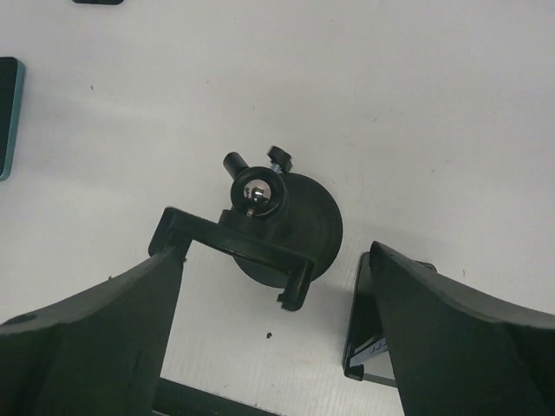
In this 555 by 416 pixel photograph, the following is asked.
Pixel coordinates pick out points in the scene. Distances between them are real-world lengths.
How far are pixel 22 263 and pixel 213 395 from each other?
24.4cm

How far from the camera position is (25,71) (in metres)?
0.396

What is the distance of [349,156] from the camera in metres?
0.343

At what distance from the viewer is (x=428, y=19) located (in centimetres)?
36.2

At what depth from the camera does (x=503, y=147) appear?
0.331m

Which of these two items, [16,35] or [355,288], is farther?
[16,35]

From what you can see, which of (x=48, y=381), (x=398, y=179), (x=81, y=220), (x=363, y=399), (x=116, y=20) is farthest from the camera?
(x=116, y=20)

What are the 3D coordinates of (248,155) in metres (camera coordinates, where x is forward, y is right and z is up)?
(0.353, -0.031, 0.059)

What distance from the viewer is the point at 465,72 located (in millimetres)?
348

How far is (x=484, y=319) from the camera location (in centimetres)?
6.9

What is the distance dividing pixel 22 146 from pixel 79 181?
0.276ft

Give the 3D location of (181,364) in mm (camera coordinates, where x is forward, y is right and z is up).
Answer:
(322, -93, -146)

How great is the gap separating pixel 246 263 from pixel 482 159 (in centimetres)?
25.3

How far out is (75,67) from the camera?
1.281 ft

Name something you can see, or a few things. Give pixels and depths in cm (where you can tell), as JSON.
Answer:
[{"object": "white label", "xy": [371, 350], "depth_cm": 21.0}, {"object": "dark teal-edged slab", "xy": [7, 82]}, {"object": "black phone stand", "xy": [303, 221], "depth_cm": 32.2}]

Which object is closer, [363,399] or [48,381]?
[48,381]

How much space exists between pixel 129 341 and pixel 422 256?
0.287 metres

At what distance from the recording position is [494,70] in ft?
1.135
